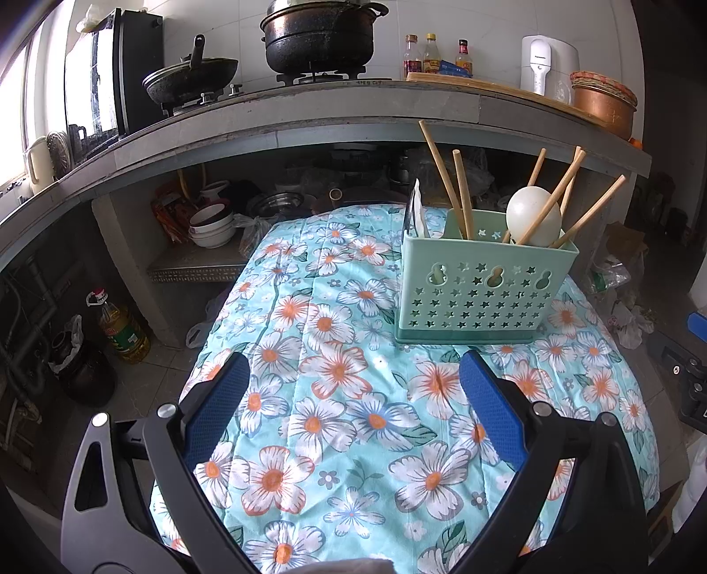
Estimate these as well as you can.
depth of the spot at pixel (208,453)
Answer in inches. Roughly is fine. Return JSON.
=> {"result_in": 3}
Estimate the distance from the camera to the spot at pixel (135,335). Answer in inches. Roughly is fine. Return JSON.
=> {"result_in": 32}
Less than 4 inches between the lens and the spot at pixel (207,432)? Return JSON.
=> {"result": true}
